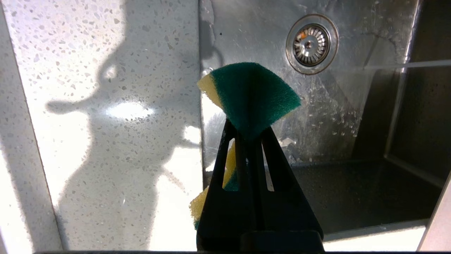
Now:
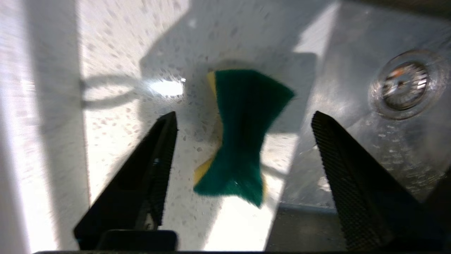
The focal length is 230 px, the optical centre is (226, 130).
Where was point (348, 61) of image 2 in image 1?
[259, 32]
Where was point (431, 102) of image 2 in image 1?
[334, 55]
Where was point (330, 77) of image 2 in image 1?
[249, 49]
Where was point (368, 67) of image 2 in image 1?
[277, 35]
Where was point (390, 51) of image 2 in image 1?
[291, 19]
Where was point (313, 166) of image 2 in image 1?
hidden
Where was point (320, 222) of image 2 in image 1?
hidden
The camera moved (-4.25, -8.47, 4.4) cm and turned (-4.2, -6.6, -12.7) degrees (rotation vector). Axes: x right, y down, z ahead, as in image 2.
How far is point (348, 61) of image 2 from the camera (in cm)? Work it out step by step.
In image 1: (259, 32)
Lens distortion: small
Without the rotation = (259, 32) rotated by (4.2, 6.6, 12.7) degrees = (312, 22)
Shift in y = 22 - 61 = -39 px
Pixels from centre = 22 - 130 = -108 px
Depth = (focal length × move down - pixels from centre × move ahead) / shift = (230 × (-8.47) - (-108) × 4.4) / (-39) = (-1948.1 - (-475.2)) / (-39) = -1472.9 / (-39) = 37.8 cm
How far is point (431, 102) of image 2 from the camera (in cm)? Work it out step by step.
In image 1: (334, 55)
Lens distortion: small
Without the rotation = (334, 55) rotated by (4.2, 6.6, 12.7) degrees = (389, 61)
Shift in x = 389 - 431 = -42 px
Pixels from centre = 389 - 226 = 163 px
Depth = (focal length × move right - pixels from centre × move ahead) / shift = (230 × (-4.25) - 163 × 4.4) / (-42) = (-977.5 - 717.2) / (-42) = -1694.7 / (-42) = 40.4 cm
